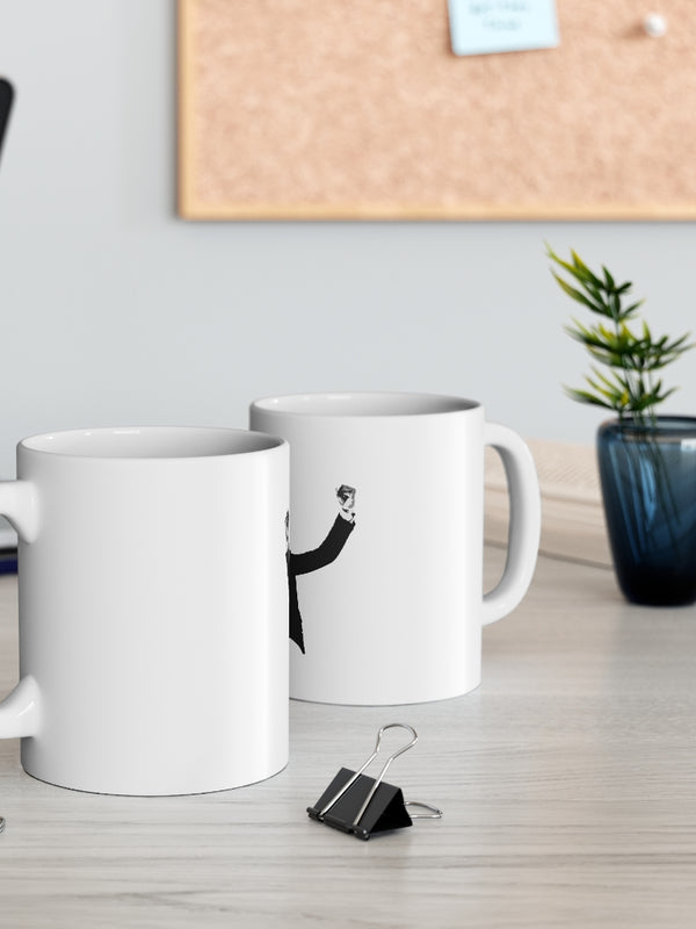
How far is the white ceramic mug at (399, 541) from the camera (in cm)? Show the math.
Edge pixels: (395, 392), (395, 706)
True span ≈ 11.3 cm
Span in the image = 706 - 392 = 314 px
Focal length ≈ 3130 px
Distance = focal length * true span / span in the image = 3130 * 11.3 / 314 = 112.6 cm
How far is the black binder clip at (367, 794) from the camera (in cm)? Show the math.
Edge pixels: (309, 818), (413, 727)
True span ≈ 4.5 cm
Span in the image = sqrt((413 - 309)^2 + (818 - 727)^2) = 138 px
Distance = focal length * true span / span in the image = 3130 * 4.5 / 138 = 102.1 cm
